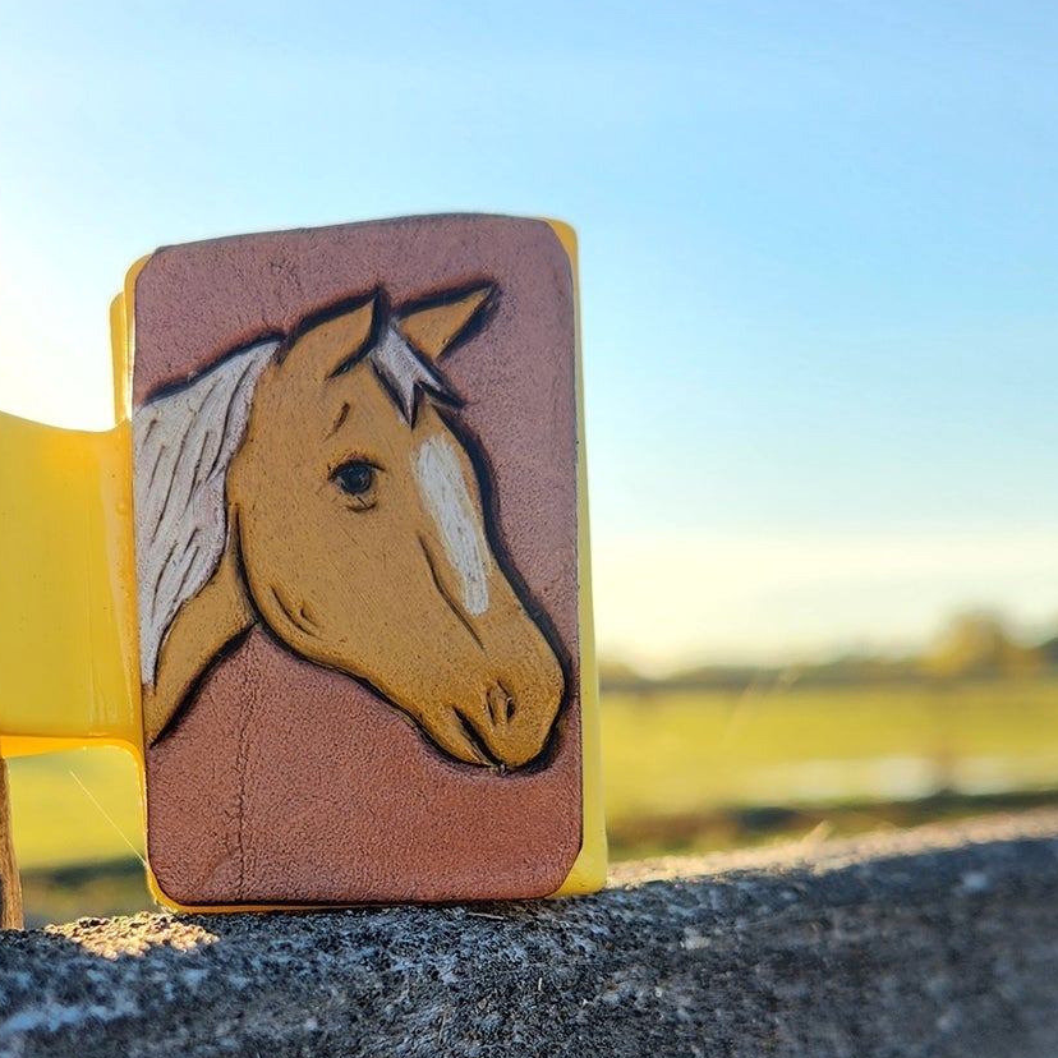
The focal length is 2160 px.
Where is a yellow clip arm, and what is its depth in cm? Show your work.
Pixel: (47, 582)
Endpoints: (24, 418), (60, 743)
Apparent size = sqrt((60 - 24)^2 + (743 - 418)^2) = 327 px
Real size ≈ 2.1 cm
Depth = focal length * real size / apparent size = 2160 * 2.1 / 327 = 13.9 cm
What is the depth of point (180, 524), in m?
0.141
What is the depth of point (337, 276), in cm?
14.0
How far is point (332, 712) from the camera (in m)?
0.139
